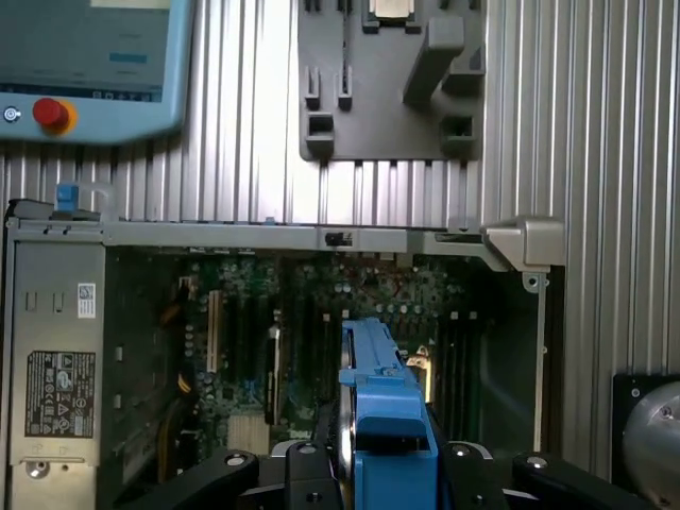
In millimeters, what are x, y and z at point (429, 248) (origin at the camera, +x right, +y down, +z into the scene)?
(69, -9, 321)

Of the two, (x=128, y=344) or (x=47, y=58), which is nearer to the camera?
(x=128, y=344)

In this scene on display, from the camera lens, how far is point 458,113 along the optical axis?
0.471m

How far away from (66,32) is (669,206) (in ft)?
2.288

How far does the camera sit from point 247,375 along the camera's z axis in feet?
1.497

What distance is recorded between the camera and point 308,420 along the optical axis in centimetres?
45.8

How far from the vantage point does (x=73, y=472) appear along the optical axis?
0.309 meters

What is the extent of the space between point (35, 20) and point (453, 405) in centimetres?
60.9

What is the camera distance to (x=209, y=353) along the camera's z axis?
442 millimetres

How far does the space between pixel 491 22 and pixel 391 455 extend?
0.521 metres

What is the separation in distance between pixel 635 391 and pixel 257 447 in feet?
1.411

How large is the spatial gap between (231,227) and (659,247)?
1.576ft

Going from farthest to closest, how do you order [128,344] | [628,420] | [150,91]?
[628,420] > [150,91] > [128,344]

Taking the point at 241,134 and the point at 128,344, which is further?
the point at 241,134

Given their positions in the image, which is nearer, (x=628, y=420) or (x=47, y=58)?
(x=47, y=58)

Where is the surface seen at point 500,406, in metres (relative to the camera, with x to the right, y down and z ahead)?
(0.155, 0.140, 0.398)

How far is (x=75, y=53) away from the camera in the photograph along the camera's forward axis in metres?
0.439

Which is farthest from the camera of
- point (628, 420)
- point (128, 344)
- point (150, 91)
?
point (628, 420)

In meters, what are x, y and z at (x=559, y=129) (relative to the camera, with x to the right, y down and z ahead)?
(0.254, -0.151, 0.477)

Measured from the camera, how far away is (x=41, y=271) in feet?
1.007

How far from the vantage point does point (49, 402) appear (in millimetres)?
308

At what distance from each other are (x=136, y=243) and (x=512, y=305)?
0.313 meters

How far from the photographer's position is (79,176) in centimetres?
47.0
